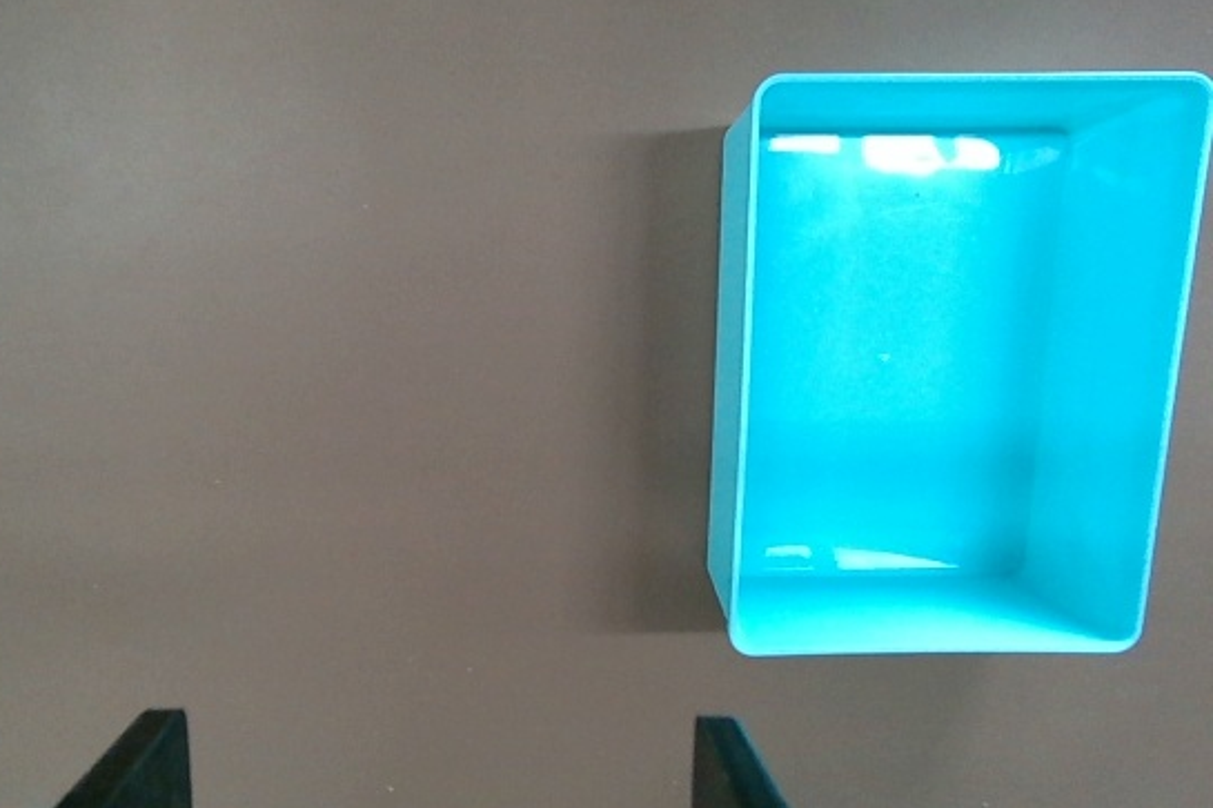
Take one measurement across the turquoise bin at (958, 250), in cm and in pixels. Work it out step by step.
Physical size ~ 31.7 cm
Edges: (947, 652), (969, 75)
Size in pixels = sqrt((969 - 947)**2 + (652 - 75)**2) = 577 px
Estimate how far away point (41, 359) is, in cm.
56.9
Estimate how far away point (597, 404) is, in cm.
57.3
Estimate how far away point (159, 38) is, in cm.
53.4
